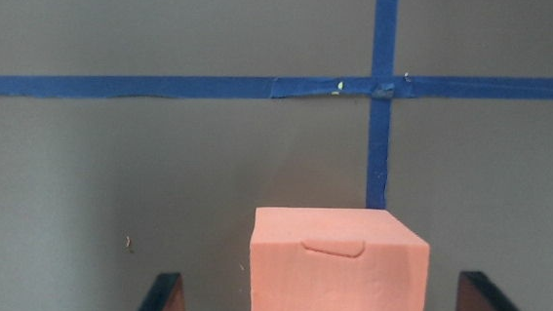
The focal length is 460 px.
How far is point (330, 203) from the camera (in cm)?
21.4
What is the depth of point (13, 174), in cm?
20.8
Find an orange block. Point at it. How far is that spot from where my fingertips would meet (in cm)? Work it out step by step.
Where the fingertips would meet: at (318, 284), depth ≈ 15.9 cm
Orange block: at (339, 273), depth ≈ 15.5 cm
Forward = object depth - fingertip depth = 15.5 - 15.9 = -0.4 cm
Right of the fingertips ≈ 0.7 cm
Down from the fingertips ≈ -0.5 cm
Straight-line distance = √(forward² + right² + down²) = √((-0.4)² + 0.7² + (-0.5)²) = 0.9 cm
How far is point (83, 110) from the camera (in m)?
0.205
